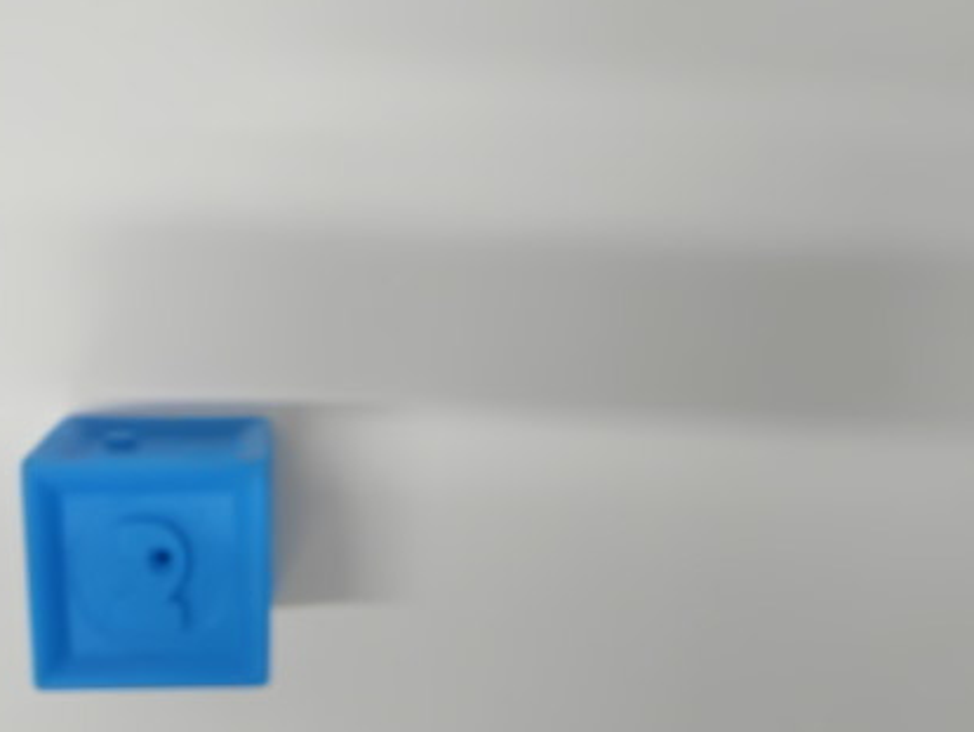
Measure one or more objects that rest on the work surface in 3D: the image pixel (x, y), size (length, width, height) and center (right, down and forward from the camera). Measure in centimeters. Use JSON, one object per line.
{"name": "blue cube block", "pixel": [149, 540], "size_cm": [5.5, 5.2, 5.0], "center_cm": [-7.7, 4.0, 27.4]}

